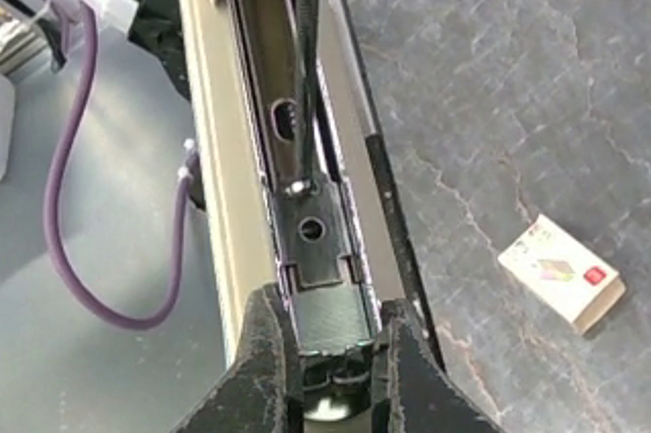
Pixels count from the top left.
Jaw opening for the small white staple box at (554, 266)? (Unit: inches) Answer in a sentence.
A grasp on the small white staple box at (554, 266) requires a jaw opening of about 1.2 in.
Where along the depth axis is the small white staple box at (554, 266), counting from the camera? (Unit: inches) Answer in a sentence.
The camera sees the small white staple box at (554, 266) at a depth of 14.6 in.
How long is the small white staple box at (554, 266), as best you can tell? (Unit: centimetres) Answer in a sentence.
In real life, the small white staple box at (554, 266) is about 5.4 cm long.
